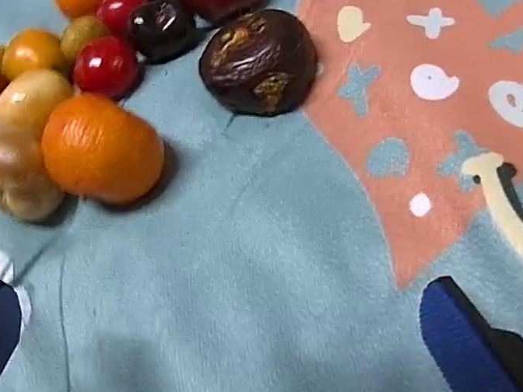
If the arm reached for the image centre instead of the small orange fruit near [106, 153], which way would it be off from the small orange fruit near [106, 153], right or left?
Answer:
right
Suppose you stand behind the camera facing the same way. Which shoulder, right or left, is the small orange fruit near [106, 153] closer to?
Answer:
left
